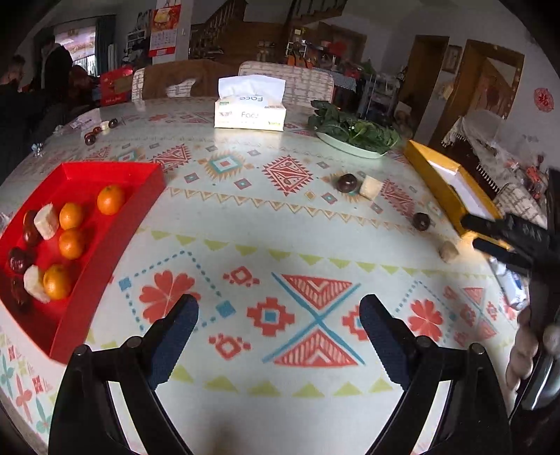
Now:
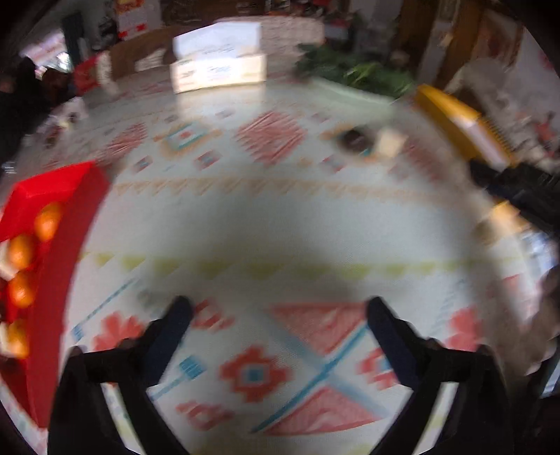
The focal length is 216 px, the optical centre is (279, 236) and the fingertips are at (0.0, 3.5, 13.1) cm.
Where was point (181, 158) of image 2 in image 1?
[222, 179]
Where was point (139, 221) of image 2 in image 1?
[191, 214]
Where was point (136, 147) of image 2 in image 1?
[183, 164]
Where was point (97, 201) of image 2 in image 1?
[156, 195]
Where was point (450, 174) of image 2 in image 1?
[421, 211]
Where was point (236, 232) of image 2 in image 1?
[263, 231]
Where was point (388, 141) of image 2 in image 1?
[371, 186]
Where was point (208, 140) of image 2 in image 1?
[242, 170]
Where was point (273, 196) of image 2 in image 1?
[287, 213]
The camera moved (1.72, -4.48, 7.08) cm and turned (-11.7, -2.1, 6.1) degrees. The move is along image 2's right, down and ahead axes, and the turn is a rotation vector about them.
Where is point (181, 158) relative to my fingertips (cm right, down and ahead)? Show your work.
Match in image 1: (222, 179)
Lens distortion: too large to triangulate
Depth by eye: about 17.5 cm
Right of the camera: about -9.0 cm
Down from the camera: about -7.1 cm
Offset = (right, down, depth) - fingertips = (-9.0, -7.1, 17.5) - (0.0, 3.5, 13.1) = (-9.0, -10.6, 4.4) cm
Between the fingers? no
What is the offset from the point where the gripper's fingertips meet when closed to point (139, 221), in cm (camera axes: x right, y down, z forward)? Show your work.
Match in image 1: (191, 214)
Lens distortion: too large to triangulate
Depth by eye: about 14.0 cm
Right of the camera: about -10.8 cm
Down from the camera: about -1.2 cm
Offset = (right, down, depth) - fingertips = (-10.8, -1.2, 14.0) - (0.0, 3.5, 13.1) = (-10.8, -4.7, 0.9) cm
Between the fingers? no
